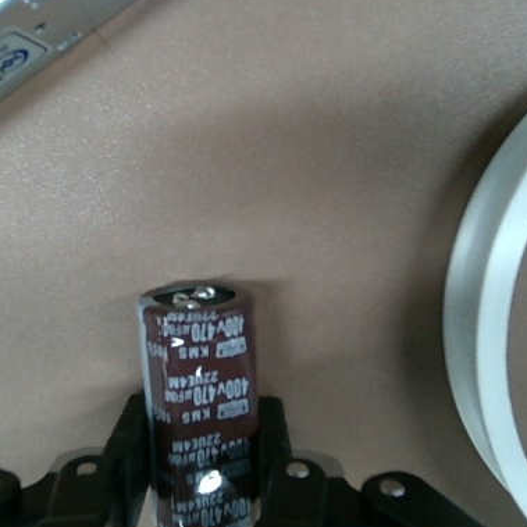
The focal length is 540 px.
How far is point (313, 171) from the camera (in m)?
0.147
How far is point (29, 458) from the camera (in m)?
0.163
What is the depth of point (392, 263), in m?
0.150
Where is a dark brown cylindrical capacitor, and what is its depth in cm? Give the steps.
Location: (195, 410)
Endpoints: (146, 416), (258, 407)
Apparent size = sqrt((258 - 146)**2 + (416 - 407)**2) = 112 px
Physical size ~ 2.9 cm
Distance from the camera = focal length * physical size / apparent size = 540 * 2.9 / 112 = 14.0 cm
